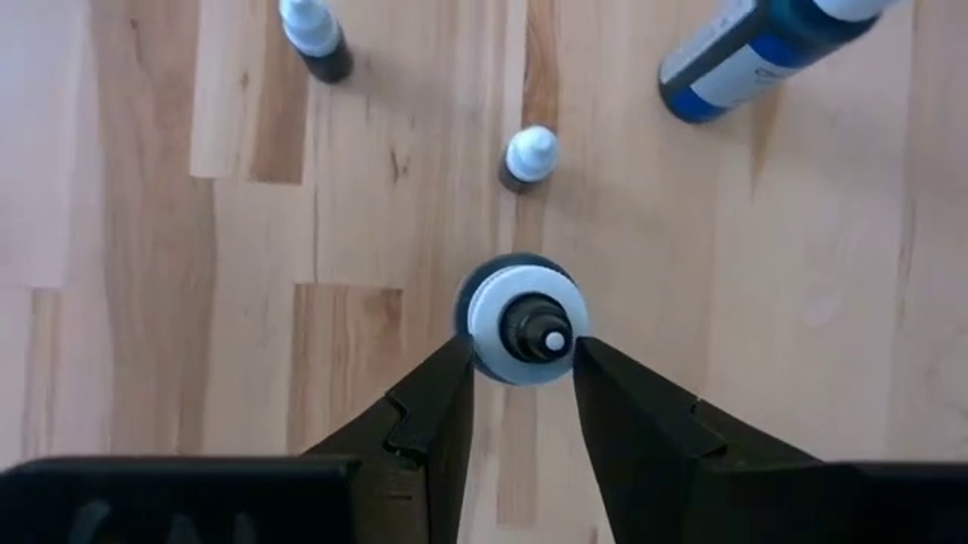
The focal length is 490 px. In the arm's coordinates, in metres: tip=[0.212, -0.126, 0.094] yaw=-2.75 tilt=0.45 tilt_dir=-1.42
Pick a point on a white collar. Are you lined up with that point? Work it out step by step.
White collar: pixel (486, 321)
Going straight down, the gripper lands at: (532, 362)
Offset right in the picture ≈ -0.010 m
Offset up in the picture ≈ 0.009 m
Picture right, in the arm's axes = (cos(yaw), sin(yaw)) = (cos(-2.75), sin(-2.75)) = (-0.924, -0.382)
Picture up, in the arm's axes = (-sin(yaw), cos(yaw)) = (0.382, -0.924)
Move = offset right · picture right + offset up · picture up = -0.010 · (-0.924, -0.382) + 0.009 · (0.382, -0.924) = (0.013, -0.004) m
New position = tip + move = (0.212, -0.126) + (0.013, -0.004) = (0.225, -0.130) m
Length of the move = √(0.013² + (-0.004)²) = 0.014 m
Lined up (within 0.02 m)? 0.014 < 0.02, so yes
